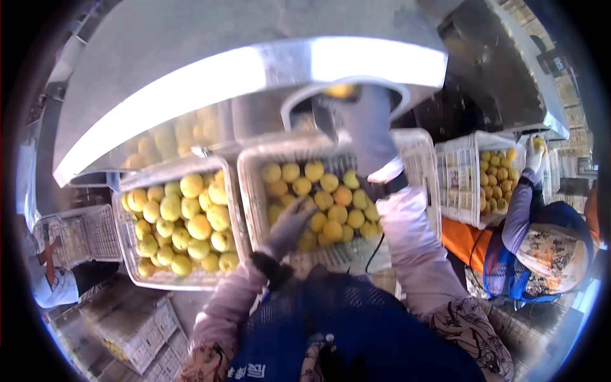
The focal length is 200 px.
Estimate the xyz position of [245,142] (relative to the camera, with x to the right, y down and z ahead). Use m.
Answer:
(-0.167, -0.129, 0.440)

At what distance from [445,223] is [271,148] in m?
0.737

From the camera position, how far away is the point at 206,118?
46.3 centimetres

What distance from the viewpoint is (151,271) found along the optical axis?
48.5 cm

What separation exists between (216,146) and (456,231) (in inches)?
34.12

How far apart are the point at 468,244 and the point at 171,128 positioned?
1094 mm

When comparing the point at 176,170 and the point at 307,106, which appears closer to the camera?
the point at 307,106

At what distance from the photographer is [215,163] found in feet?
1.454

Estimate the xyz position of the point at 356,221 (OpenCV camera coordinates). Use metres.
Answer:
(0.155, 0.092, 0.706)

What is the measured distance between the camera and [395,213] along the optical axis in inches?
11.37

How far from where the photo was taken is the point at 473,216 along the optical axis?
52.5 cm

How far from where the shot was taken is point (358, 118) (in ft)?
0.885

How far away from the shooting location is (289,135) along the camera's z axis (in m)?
0.441

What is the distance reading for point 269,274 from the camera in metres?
0.383

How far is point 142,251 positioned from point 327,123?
27.10 inches

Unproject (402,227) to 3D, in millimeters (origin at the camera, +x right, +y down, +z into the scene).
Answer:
(141, 50, 287)

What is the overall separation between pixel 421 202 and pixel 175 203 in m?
0.611

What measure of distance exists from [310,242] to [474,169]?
64.9 centimetres

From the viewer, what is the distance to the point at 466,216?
567 millimetres
